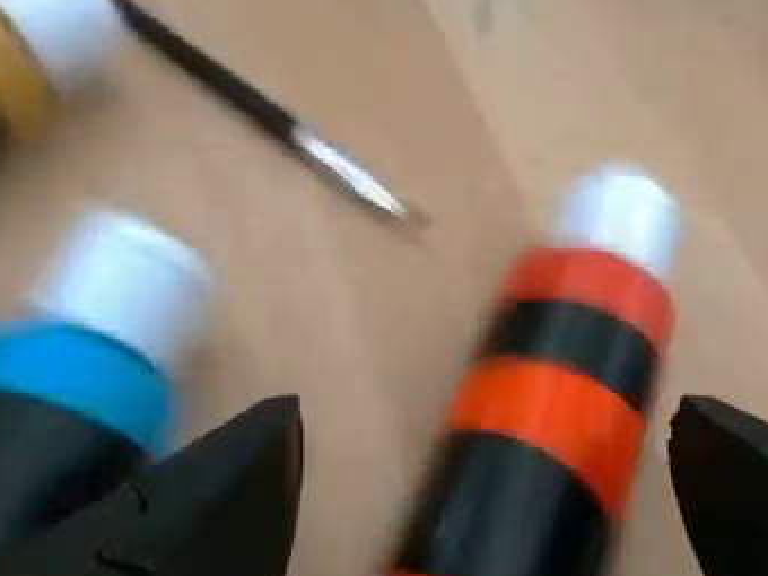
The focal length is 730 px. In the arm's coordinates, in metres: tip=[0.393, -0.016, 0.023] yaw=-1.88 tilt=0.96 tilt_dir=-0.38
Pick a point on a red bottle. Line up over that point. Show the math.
Red bottle: at (534, 450)
Going straight down, the gripper lands at: (474, 434)
Offset right in the picture ≈ 0.008 m
Offset up in the picture ≈ -0.004 m
Picture right, in the arm's axes = (cos(yaw), sin(yaw)) = (cos(-1.88), sin(-1.88)) = (-0.304, -0.953)
Picture up, in the arm's axes = (-sin(yaw), cos(yaw)) = (0.953, -0.304)
Move = offset right × picture right + offset up × picture up = 0.008 × (-0.304, -0.953) + (-0.004) × (0.953, -0.304) = (-0.006, -0.006) m
Goal = tip + move = (0.393, -0.016) + (-0.006, -0.006) = (0.387, -0.022) m
Length of the move = √((-0.006)² + (-0.006)²) = 0.008 m
Lined up before moving (within 0.02 m)? 0.008 < 0.02, so yes
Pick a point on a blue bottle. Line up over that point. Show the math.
Blue bottle: at (73, 376)
Going straight down, the gripper lands at: (474, 434)
Offset right in the picture ≈ -0.060 m
Offset up in the picture ≈ 0.003 m
Picture right, in the arm's axes = (cos(yaw), sin(yaw)) = (cos(-1.88), sin(-1.88)) = (-0.304, -0.953)
Picture up, in the arm's axes = (-sin(yaw), cos(yaw)) = (0.953, -0.304)
Move = offset right × picture right + offset up × picture up = -0.060 × (-0.304, -0.953) + 0.003 × (0.953, -0.304) = (0.021, 0.056) m
Goal = tip + move = (0.393, -0.016) + (0.021, 0.056) = (0.414, 0.040) m
Length of the move = √(0.021² + 0.056²) = 0.060 m
Lined up before moving (within 0.02 m)? 0.060 ≥ 0.02, so no
